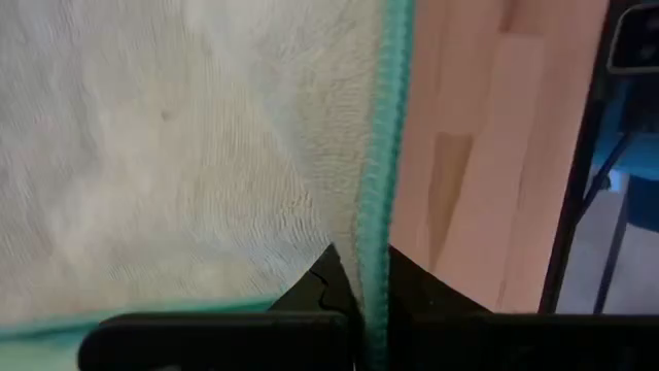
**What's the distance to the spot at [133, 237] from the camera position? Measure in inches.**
7.1 in

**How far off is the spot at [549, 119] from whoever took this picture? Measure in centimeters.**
25.6 cm

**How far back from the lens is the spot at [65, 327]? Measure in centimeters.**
17.7 cm

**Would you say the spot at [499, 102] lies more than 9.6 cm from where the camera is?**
Yes

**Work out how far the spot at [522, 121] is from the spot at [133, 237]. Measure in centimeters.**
27.2 cm

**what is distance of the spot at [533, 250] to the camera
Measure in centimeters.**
28.8 cm

